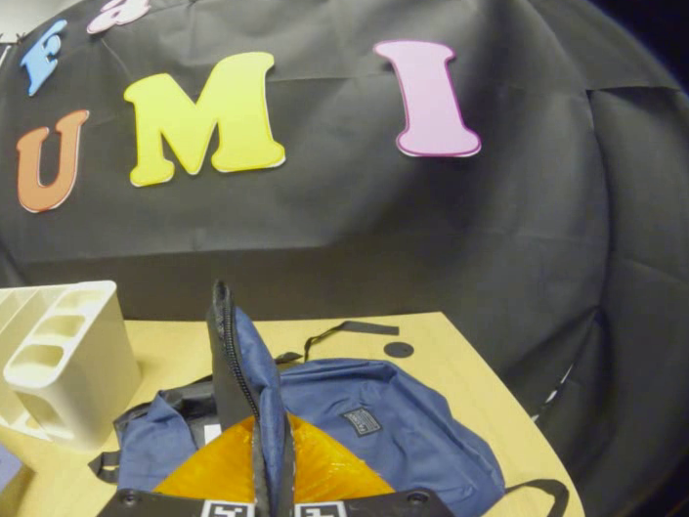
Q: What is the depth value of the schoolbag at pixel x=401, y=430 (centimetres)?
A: 32.6
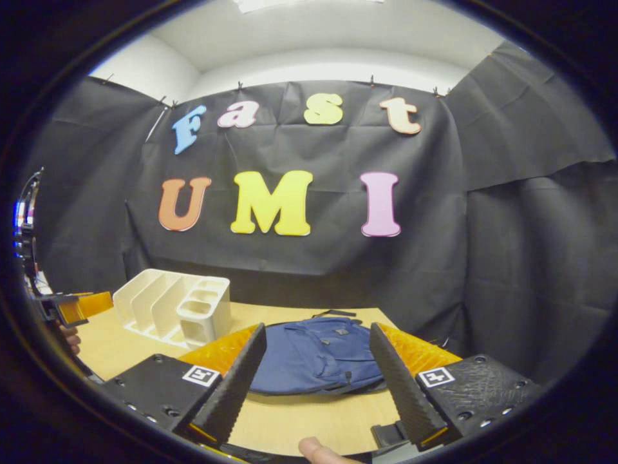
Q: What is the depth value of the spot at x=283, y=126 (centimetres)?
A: 93.7
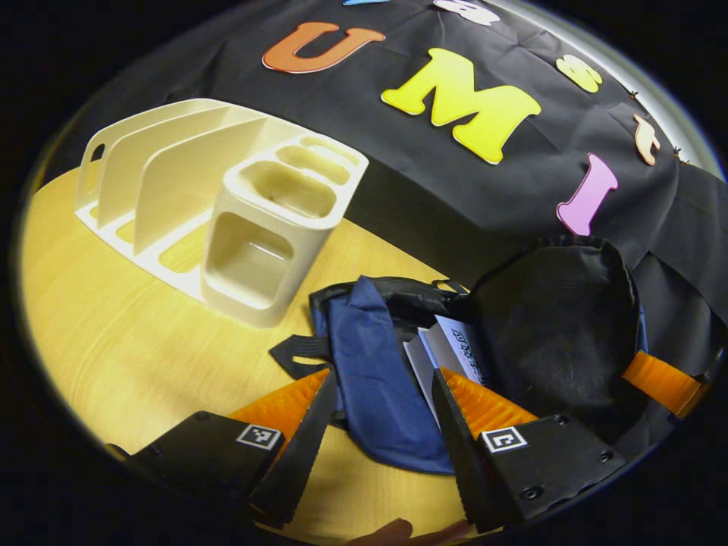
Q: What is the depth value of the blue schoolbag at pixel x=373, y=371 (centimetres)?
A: 22.0
